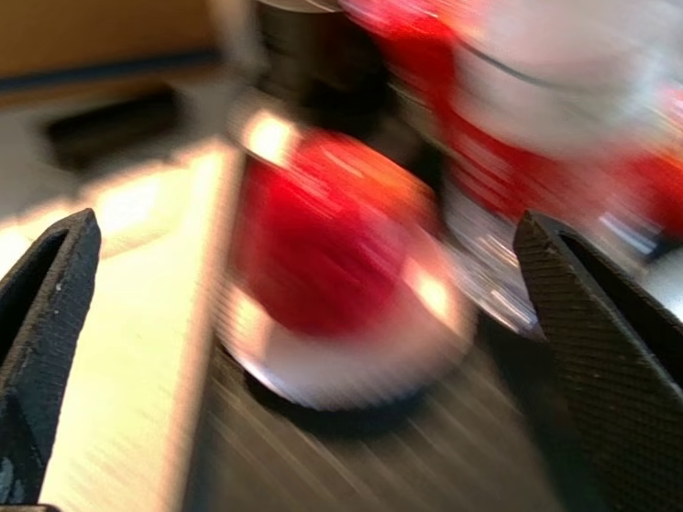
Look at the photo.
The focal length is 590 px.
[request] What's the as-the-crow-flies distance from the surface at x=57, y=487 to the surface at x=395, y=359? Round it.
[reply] ~14cm
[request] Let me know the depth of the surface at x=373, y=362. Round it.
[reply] ~24cm
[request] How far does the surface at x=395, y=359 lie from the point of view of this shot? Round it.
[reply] ~25cm
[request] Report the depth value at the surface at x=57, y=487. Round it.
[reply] ~22cm
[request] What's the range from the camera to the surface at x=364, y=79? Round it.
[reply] ~38cm
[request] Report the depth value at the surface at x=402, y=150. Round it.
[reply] ~35cm
